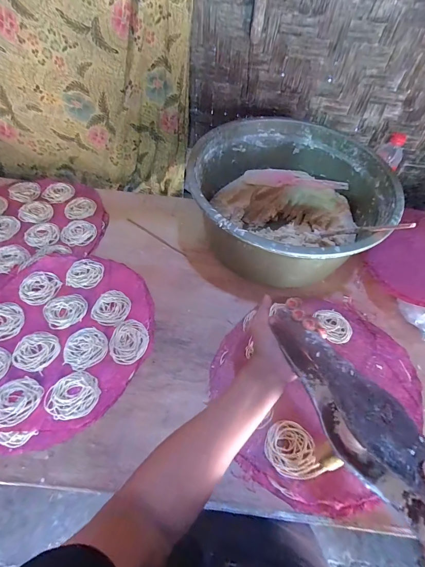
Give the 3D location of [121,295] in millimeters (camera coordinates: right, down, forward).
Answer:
(-183, 23, 584)

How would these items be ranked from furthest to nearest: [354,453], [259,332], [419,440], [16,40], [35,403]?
[16,40]
[35,403]
[259,332]
[354,453]
[419,440]

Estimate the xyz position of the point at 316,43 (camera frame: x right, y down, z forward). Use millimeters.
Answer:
(233, -536, 652)

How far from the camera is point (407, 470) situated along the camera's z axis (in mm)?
260

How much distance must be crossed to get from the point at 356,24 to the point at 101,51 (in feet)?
1.762

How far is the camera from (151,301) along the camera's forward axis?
0.591m

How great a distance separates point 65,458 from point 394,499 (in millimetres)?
429

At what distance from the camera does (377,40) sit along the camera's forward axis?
0.639 metres

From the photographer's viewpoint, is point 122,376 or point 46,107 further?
point 46,107

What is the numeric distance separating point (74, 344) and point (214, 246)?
1.137 feet

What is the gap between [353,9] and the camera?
0.596 metres

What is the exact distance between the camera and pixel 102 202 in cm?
75.5

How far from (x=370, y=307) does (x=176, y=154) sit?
63.7cm

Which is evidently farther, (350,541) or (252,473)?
(350,541)

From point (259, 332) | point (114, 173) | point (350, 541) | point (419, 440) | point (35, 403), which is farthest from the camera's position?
point (350, 541)

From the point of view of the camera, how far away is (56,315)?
1.824 feet

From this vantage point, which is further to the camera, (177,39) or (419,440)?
(177,39)

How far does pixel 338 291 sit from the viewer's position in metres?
0.627

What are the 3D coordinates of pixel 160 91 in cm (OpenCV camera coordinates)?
(-12.4, -45.5, 69.4)

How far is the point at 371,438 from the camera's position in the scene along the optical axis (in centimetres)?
27.9

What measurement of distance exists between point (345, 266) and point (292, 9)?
0.550 meters

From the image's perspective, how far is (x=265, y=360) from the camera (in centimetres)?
39.7

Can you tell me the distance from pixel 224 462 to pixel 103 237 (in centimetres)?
54.3
